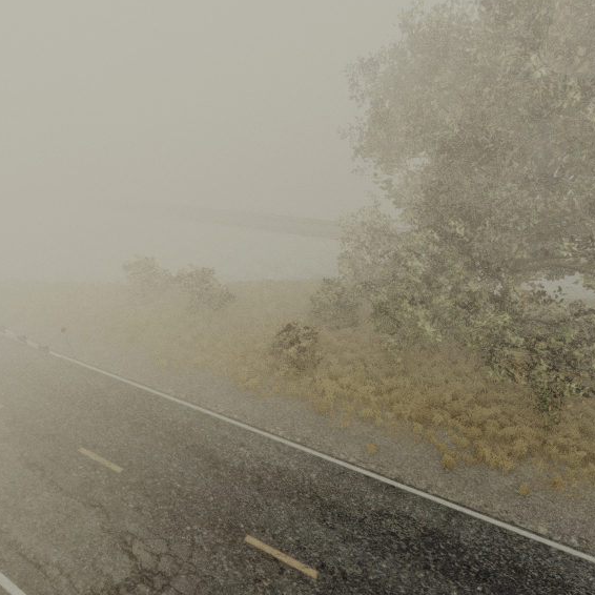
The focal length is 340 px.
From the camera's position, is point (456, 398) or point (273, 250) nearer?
point (456, 398)

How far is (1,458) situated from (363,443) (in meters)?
13.4

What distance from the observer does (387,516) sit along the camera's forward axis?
33.1ft

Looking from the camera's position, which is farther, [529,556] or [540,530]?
[540,530]

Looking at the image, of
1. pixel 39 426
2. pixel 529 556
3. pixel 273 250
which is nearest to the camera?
pixel 529 556

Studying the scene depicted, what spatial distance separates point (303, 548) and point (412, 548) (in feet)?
10.1

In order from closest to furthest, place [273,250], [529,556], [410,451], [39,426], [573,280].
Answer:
[529,556]
[410,451]
[39,426]
[573,280]
[273,250]

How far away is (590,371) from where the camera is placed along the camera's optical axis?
14049 millimetres

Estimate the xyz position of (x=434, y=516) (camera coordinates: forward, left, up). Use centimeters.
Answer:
(1012, -422, -674)

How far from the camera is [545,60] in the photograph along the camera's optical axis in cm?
979

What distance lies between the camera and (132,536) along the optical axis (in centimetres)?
964

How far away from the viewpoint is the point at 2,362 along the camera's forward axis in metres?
17.6

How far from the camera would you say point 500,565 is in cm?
890

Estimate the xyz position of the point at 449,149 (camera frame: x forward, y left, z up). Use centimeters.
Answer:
(1094, -486, 471)

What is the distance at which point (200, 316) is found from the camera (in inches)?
840

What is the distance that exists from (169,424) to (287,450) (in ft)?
16.5

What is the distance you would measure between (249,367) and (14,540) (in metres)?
10.2

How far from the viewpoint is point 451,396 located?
14.6 metres
